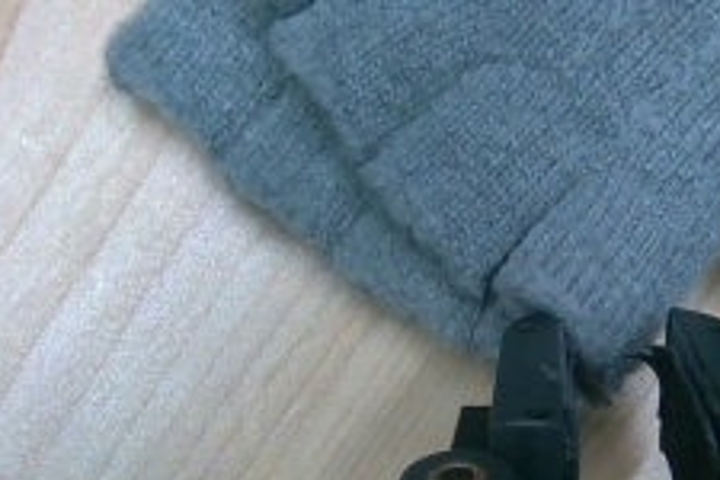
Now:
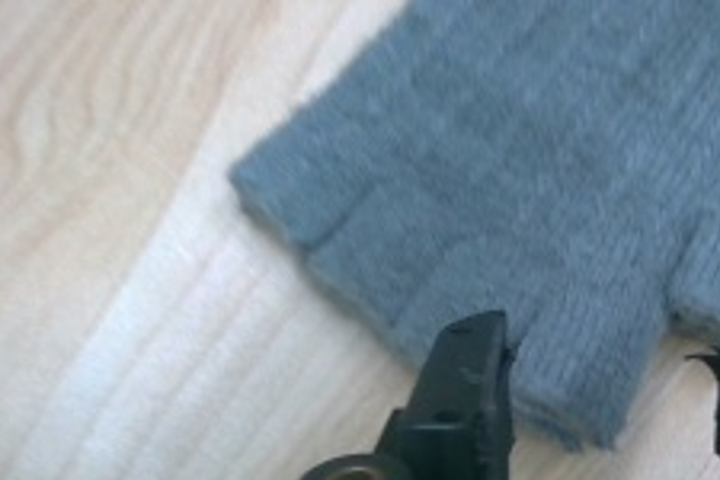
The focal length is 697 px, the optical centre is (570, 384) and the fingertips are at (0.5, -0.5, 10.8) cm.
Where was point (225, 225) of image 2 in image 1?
[84, 102]
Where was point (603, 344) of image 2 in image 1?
[638, 255]
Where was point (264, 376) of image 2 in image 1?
[159, 314]
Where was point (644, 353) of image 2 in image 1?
[688, 278]
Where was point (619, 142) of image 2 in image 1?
out of view
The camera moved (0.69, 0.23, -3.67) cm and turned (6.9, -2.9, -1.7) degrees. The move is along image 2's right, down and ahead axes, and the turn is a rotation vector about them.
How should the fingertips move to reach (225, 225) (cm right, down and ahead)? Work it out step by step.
In image 1: (84, 102)
Lens distortion: small
Corrected for the turn = (84, 102) rotated by (-6.9, 2.9, 1.7) degrees = (159, 190)
Disparity in x = 159 - 225 = -66 px
Pixels from centre = 159 - 570 = -411 px
Depth = (focal length * move right - pixels from centre * move ahead) / disparity = (697 * 0.69 - (-411) * (-3.67)) / (-66) = (480.93 - 1508.37) / (-66) = -1027.44 / (-66) = 15.6 cm
Right of the camera = (x - centre x) * depth / focal length = (225 - 570) * 15.6 / 697 = -7.7 cm
Down from the camera = (y - centre y) * depth / focal length = (225 - 384) * 15.6 / 697 = -3.6 cm
Offset = (right, down, depth) - fingertips = (-7.7, -3.6, 15.6) - (0.5, -0.5, 10.8) = (-8.2, -3.1, 4.8) cm
Between the fingers? no
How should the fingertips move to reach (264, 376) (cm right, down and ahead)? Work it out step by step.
In image 1: (159, 314)
Lens distortion: small
Corrected for the turn = (159, 314) rotated by (-6.9, 2.9, 1.7) degrees = (208, 388)
Disparity in x = 208 - 264 = -56 px
Pixels from centre = 208 - 570 = -362 px
Depth = (focal length * move right - pixels from centre * move ahead) / disparity = (697 * 0.69 - (-362) * (-3.67)) / (-56) = (480.93 - 1328.54) / (-56) = -847.61 / (-56) = 15.1 cm
Right of the camera = (x - centre x) * depth / focal length = (264 - 570) * 15.1 / 697 = -6.6 cm
Down from the camera = (y - centre y) * depth / focal length = (376 - 384) * 15.1 / 697 = -0.2 cm
Offset = (right, down, depth) - fingertips = (-6.6, -0.2, 15.1) - (0.5, -0.5, 10.8) = (-7.1, 0.3, 4.3) cm
Between the fingers? no
